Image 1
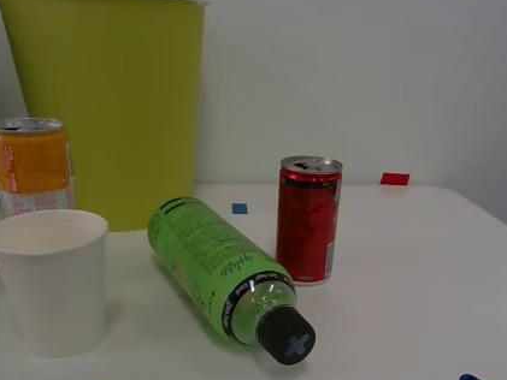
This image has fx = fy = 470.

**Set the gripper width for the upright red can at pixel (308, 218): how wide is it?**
0.050 m

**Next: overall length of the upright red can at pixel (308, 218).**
0.112 m

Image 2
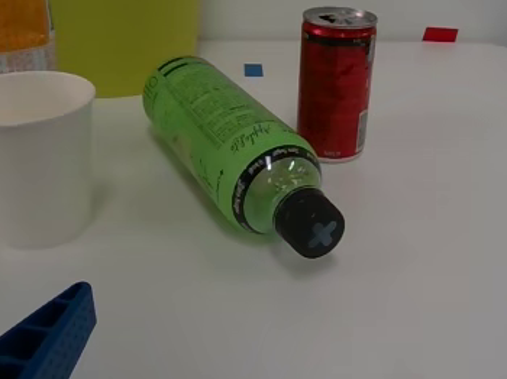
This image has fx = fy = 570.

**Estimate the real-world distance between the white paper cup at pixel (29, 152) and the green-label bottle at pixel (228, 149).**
0.099 m

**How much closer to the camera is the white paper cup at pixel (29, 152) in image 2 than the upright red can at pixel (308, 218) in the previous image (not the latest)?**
0.109 m

